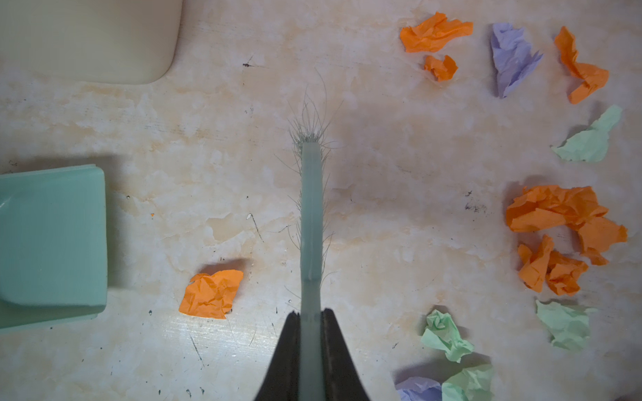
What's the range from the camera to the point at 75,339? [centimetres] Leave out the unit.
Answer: 24.6
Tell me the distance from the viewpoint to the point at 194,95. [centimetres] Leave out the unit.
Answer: 27.8
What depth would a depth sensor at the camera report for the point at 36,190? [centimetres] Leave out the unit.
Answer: 24.4
